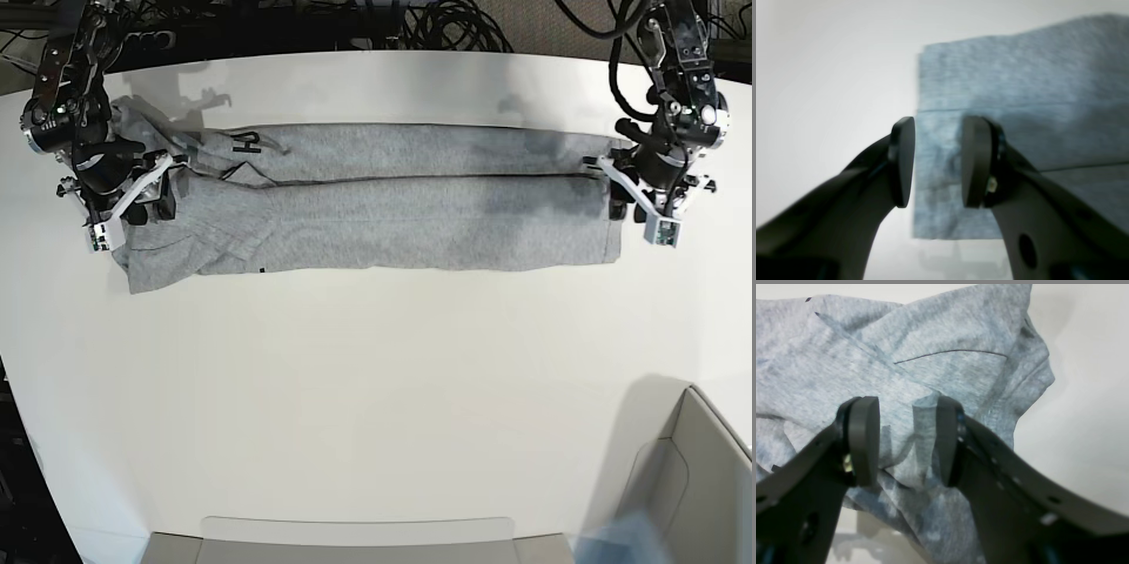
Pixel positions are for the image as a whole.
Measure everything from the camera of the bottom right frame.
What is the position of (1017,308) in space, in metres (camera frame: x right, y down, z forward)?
(0.054, -0.084, 0.161)

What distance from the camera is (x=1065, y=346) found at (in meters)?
0.21

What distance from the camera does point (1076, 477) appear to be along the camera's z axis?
202 millimetres

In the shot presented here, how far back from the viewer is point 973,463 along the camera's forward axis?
3.15 inches

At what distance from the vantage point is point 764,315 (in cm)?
18.5

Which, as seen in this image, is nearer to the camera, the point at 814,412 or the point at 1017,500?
the point at 1017,500

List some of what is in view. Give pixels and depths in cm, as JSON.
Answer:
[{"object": "T-shirt", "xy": [767, 374], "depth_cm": 15.1}]

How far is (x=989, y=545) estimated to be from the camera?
0.250 ft

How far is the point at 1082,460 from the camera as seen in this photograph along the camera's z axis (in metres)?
0.20

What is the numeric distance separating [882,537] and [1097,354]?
255mm

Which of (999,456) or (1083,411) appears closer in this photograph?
(999,456)

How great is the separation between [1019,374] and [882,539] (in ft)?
0.60

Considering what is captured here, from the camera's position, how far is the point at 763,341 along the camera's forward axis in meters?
0.18

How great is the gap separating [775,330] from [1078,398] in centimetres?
28.6

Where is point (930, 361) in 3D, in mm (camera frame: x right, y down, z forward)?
(-9, -46, 159)

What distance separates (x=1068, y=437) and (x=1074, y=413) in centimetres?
2.2

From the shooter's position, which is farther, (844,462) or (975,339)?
(975,339)

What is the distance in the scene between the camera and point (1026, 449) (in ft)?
0.66
